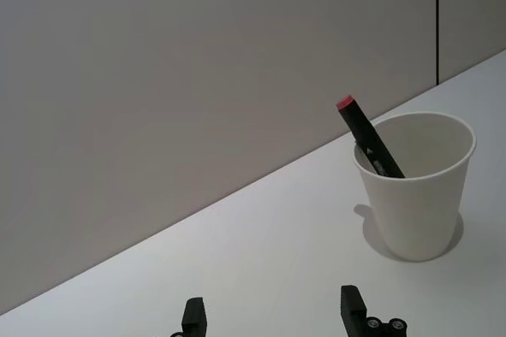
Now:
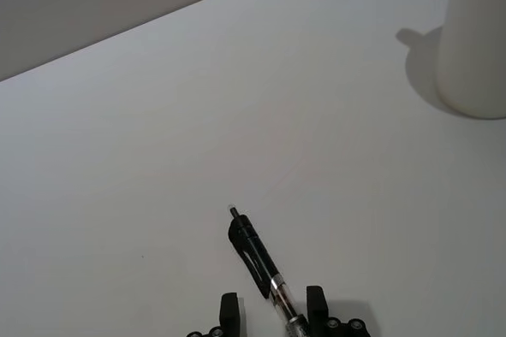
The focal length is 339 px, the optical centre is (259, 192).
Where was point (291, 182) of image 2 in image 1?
[293, 322]
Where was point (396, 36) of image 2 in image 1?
[354, 210]
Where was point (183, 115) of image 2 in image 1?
[216, 281]
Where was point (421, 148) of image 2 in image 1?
[378, 286]
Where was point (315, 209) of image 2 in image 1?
out of view
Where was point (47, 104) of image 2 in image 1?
[123, 282]
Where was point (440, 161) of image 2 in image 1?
[391, 294]
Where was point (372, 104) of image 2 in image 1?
[342, 259]
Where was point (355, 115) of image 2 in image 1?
[332, 268]
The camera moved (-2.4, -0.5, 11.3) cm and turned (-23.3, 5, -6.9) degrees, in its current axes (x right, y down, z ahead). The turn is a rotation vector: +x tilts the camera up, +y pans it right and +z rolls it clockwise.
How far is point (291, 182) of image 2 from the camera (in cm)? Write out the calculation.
Same point in image 1: (293, 322)
Lens distortion: small
Corrected for the turn = (293, 322) rotated by (23.3, -5, 6.9) degrees = (255, 179)
Parallax in x = 255 − 291 = -36 px
Pixels from centre = 255 − 259 = -4 px
Depth = (focal length × move right − pixels from centre × move ahead) ÷ parallax = (339 × (-2.4) − (-4) × 11.3) ÷ (-36) = (-813.6 − (-45.2)) ÷ (-36) = -768.4 ÷ (-36) = 21.3 cm
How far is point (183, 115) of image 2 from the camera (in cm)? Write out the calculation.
Same point in image 1: (216, 281)
Lens distortion: small
Corrected for the turn = (216, 281) rotated by (23.3, -5, 6.9) degrees = (184, 134)
Parallax in y = 134 − 115 = 19 px
Pixels from centre = 134 − 192 = -58 px
Depth = (focal length × move down − pixels from centre × move ahead) ÷ parallax = (339 × (-0.5) − (-58) × 11.3) ÷ 19 = (-169.5 − (-655.4)) ÷ 19 = 485.9 ÷ 19 = 25.6 cm
